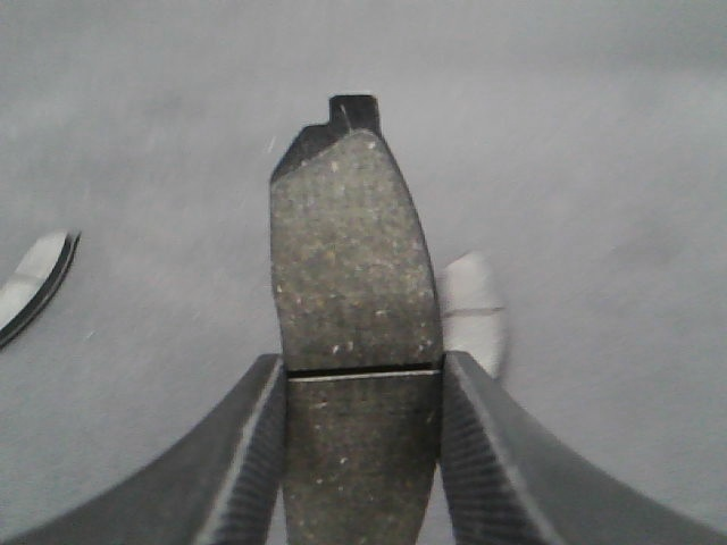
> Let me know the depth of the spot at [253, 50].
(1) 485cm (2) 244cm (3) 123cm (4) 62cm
4
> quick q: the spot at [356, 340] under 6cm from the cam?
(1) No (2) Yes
1
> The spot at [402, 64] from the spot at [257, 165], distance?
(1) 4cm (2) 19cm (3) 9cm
2
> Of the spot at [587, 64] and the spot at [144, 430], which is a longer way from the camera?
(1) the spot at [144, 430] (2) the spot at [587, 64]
2
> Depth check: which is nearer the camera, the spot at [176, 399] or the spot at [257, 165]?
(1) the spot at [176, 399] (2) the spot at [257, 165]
1
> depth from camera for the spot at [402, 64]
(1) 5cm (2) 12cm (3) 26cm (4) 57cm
4
